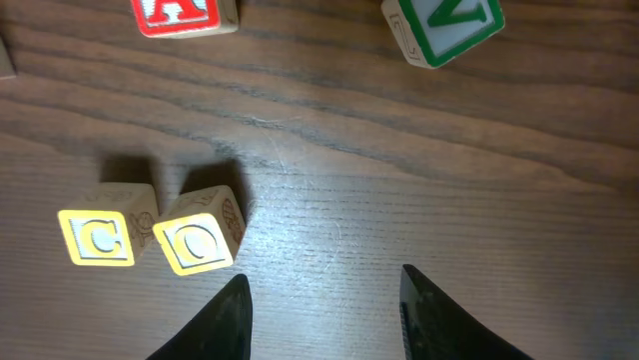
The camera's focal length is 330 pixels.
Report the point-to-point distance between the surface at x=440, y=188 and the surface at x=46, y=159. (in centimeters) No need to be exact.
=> 20 centimeters
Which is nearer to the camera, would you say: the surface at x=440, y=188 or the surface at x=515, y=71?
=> The surface at x=515, y=71
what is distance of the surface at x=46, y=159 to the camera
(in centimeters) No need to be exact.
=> 16 centimeters
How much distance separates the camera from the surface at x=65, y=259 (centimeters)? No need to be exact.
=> 19 centimeters
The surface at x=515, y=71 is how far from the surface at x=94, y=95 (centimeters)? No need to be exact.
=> 20 centimeters
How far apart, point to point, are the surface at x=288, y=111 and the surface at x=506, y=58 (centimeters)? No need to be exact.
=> 10 centimeters
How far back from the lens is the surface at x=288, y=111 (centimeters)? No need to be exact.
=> 15 centimeters
